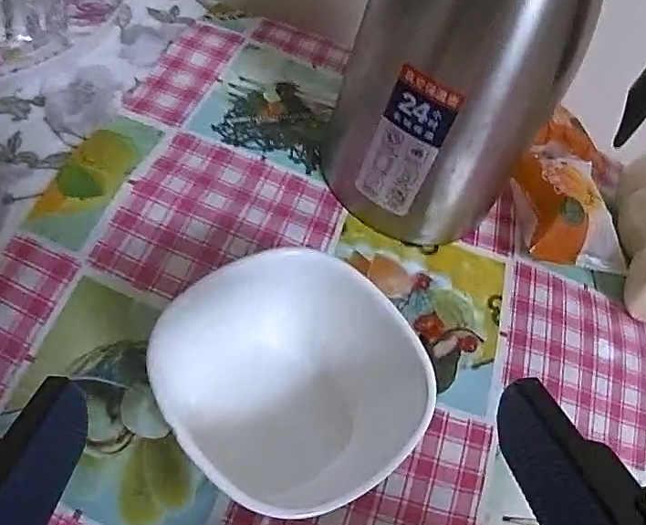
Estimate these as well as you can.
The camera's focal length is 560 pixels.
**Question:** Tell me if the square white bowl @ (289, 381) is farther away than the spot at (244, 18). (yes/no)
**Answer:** No

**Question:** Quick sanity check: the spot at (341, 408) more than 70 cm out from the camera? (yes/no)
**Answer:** No

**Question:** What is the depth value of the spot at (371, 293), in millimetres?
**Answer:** 252 mm

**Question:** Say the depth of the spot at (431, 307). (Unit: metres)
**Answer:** 0.332 m

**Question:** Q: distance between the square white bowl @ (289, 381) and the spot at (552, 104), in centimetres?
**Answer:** 21.0 cm

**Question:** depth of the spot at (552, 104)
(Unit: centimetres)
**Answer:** 29.1 cm

